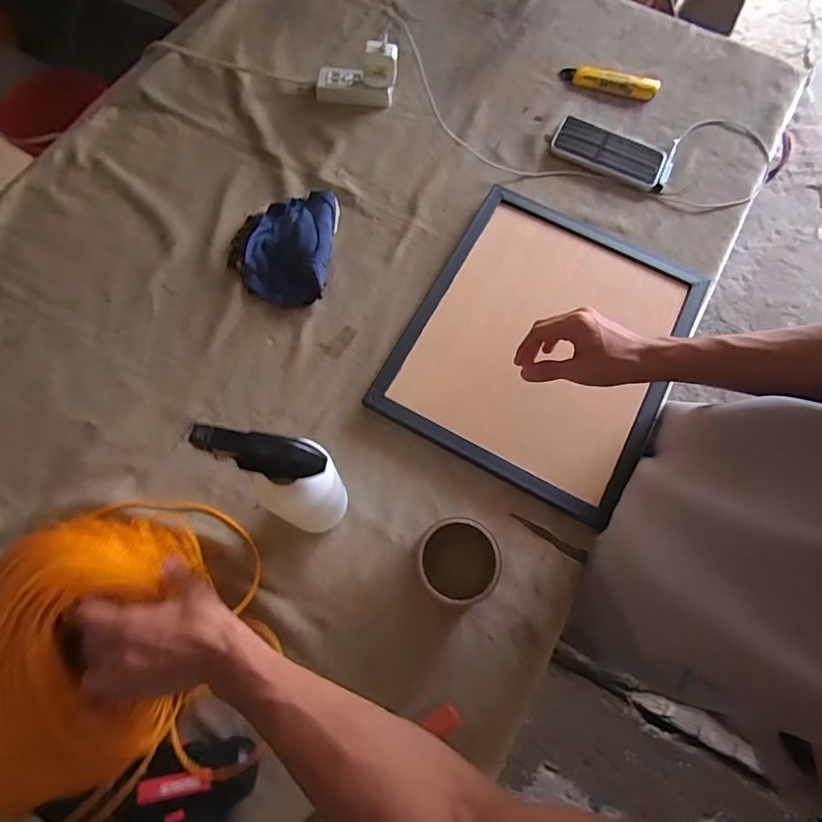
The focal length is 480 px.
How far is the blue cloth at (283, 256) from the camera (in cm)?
62.1
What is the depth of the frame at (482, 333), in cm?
59.3
